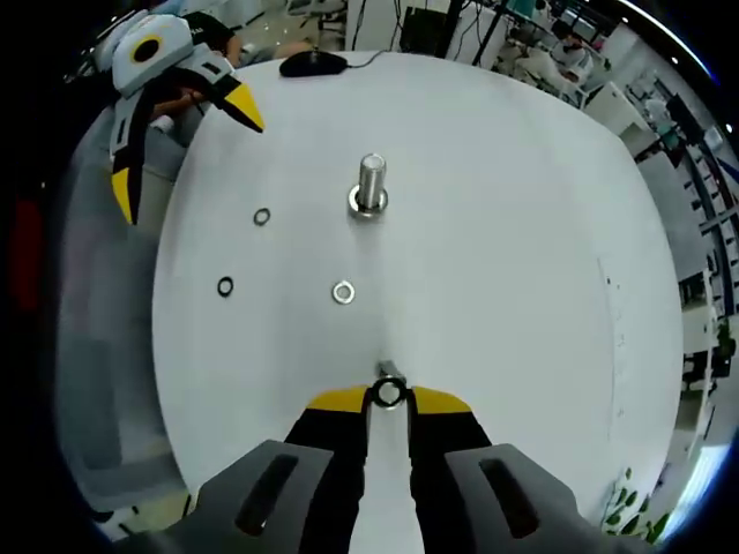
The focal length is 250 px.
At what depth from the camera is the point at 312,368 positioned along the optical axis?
0.604 feet

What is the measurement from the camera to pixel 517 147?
27.2 cm

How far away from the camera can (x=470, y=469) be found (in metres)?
0.047

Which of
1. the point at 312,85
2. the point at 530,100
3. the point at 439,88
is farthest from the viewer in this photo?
the point at 530,100

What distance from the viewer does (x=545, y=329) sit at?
21.2 centimetres

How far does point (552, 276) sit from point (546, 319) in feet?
0.167

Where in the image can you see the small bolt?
(389, 372)

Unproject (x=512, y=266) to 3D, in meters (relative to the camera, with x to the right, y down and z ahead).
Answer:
(0.137, -0.017, 0.223)

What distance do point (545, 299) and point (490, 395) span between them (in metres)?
0.119

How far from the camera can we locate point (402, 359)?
19.3cm

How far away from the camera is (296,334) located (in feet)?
0.621

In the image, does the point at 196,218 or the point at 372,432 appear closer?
the point at 372,432

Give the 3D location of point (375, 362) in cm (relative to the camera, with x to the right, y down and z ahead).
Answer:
(-0.2, 6.5, 19.0)

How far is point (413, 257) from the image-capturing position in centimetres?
21.4

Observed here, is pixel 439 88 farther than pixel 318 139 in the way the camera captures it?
Yes

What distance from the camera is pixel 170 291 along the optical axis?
18.3cm

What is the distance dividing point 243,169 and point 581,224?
17.53 inches

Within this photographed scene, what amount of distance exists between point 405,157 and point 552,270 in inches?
8.24
